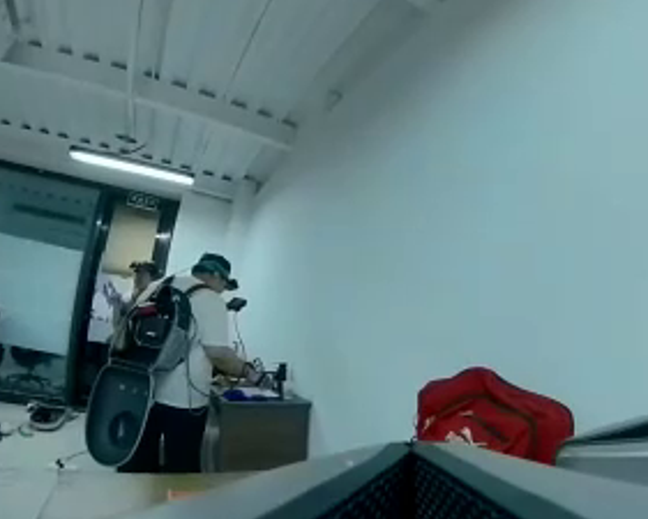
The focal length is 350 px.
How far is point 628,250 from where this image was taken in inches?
23.60

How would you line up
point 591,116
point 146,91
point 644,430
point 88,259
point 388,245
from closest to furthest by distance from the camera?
point 644,430, point 591,116, point 388,245, point 146,91, point 88,259

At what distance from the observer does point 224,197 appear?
4224mm

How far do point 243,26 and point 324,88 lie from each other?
28.95 inches

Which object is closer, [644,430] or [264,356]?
[644,430]

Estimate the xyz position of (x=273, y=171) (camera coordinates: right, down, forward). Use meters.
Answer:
(-0.514, -0.870, 3.477)

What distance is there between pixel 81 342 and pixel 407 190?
3821mm

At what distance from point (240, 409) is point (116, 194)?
3.38m

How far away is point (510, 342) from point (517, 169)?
0.52 metres

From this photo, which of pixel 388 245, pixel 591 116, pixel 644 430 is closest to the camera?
pixel 644 430

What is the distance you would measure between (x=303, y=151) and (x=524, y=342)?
2.36m

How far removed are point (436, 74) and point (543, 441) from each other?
1.48m

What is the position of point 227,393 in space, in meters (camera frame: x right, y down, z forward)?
(-0.508, 0.671, 1.714)

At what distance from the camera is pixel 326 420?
1.62 meters

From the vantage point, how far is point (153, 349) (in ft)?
5.02

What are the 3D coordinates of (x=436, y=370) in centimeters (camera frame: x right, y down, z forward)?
(36.6, 36.8, 106.8)

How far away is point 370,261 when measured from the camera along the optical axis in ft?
5.12

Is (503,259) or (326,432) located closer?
(503,259)

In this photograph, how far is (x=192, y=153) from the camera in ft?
12.00

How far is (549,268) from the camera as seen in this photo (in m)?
0.78

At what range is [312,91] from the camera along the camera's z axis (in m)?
2.56

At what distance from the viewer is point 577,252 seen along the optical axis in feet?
2.35

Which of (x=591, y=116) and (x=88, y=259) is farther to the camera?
(x=88, y=259)
